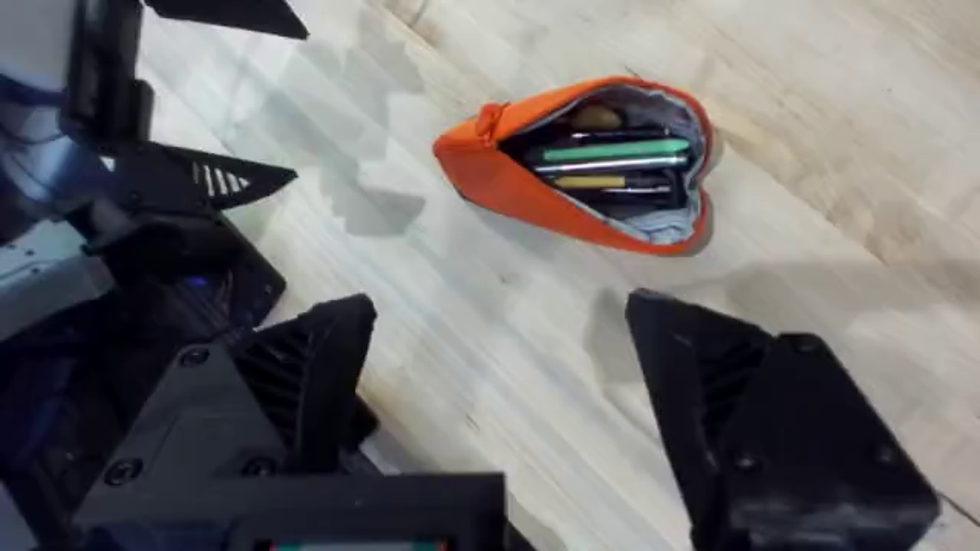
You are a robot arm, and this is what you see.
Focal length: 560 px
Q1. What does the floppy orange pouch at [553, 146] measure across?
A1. 0.112 metres

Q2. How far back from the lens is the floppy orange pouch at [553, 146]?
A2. 0.464 metres

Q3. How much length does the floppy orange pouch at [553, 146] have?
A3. 0.198 metres

